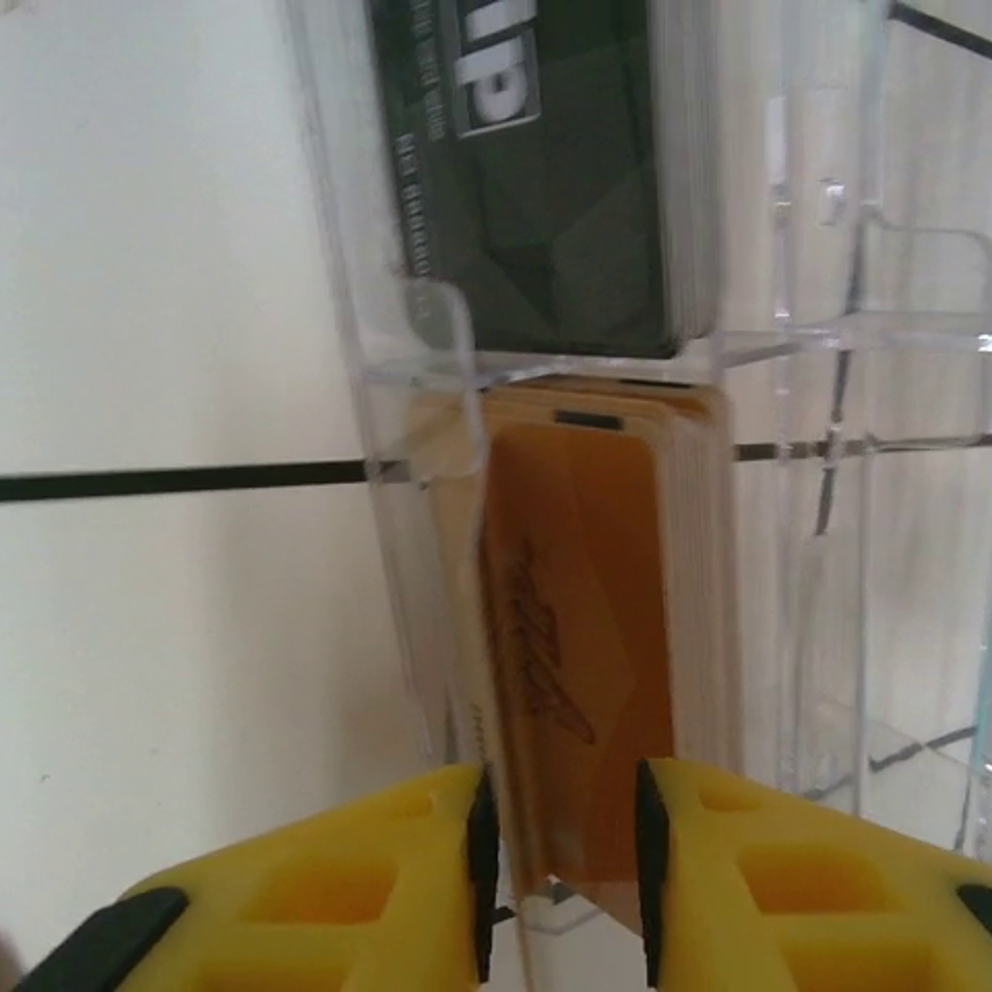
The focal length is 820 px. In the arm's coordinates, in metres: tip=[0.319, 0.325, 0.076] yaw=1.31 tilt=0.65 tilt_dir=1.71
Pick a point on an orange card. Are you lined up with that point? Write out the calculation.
Orange card: at (581, 639)
Where the gripper would land if lowered straight down: (360, 638)
Error right in the picture ~ 0.018 m
Error up in the picture ~ 0.010 m
Picture right, in the arm's axes = (cos(yaw), sin(yaw)) = (cos(1.31), sin(1.31)) = (0.258, 0.966)
Picture up, in the arm's axes = (-sin(yaw), cos(yaw)) = (-0.966, 0.258)
Move = error right * picture right + error up * picture up = 0.018 * (0.258, 0.966) + 0.010 * (-0.966, 0.258) = (-0.005, 0.020) m
New position = tip + move = (0.319, 0.325) + (-0.005, 0.020) = (0.314, 0.345) m
Distance to move = sqrt((-0.005)**2 + 0.020**2) = 0.021 m
Lined up (within 0.02 m)? 0.021 >= 0.02, so no
